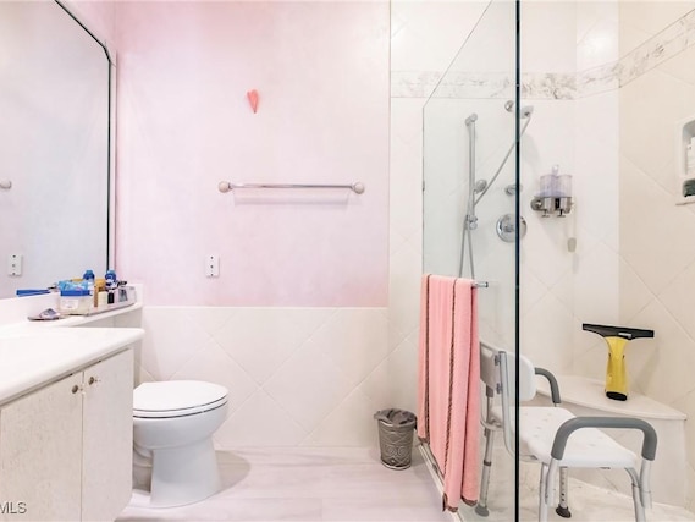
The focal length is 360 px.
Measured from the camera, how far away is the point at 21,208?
1.24m

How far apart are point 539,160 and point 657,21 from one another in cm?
75

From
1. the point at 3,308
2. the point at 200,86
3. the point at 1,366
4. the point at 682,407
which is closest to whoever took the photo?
the point at 1,366

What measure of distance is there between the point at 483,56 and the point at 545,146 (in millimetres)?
1010

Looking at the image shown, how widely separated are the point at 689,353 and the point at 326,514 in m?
1.63

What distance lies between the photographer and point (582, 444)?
1.22 meters

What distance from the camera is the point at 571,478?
65.5 inches

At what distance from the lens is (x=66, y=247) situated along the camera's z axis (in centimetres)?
148

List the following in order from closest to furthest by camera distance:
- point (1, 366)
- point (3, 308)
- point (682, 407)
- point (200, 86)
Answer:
1. point (1, 366)
2. point (3, 308)
3. point (682, 407)
4. point (200, 86)

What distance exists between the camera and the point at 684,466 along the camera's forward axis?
1.50 meters

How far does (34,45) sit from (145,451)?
1.70m

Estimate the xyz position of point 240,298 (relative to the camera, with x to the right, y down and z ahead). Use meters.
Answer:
(-0.57, 0.20, 1.86)

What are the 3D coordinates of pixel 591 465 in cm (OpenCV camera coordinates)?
(74, 62, 112)

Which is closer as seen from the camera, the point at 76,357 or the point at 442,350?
the point at 76,357

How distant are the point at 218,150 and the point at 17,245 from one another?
96cm

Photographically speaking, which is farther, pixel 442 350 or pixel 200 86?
pixel 200 86

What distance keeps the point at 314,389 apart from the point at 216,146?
1383 mm

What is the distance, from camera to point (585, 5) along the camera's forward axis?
1992 millimetres

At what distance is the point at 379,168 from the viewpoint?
1.90 meters

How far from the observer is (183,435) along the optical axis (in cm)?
132

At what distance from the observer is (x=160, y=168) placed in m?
1.84

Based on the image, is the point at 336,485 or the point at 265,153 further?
the point at 265,153

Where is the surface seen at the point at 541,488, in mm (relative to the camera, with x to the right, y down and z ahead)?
(597, 702, 1129)
